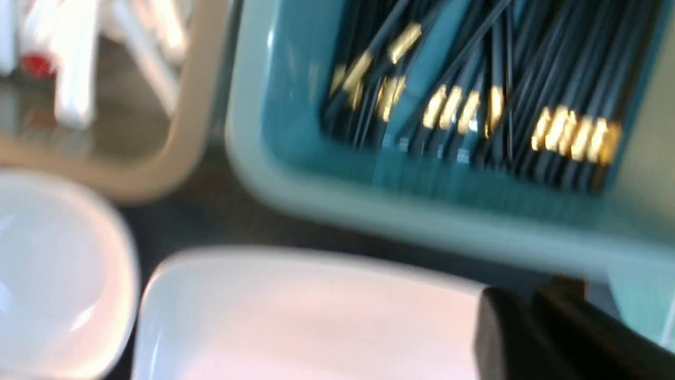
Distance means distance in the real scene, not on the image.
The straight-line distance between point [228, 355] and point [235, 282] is 5 centimeters.
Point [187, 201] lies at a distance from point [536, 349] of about 23 centimeters.
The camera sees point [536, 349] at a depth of 8 centimeters.
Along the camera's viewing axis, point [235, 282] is 28 centimeters out.
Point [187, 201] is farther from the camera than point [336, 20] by 4 centimeters.
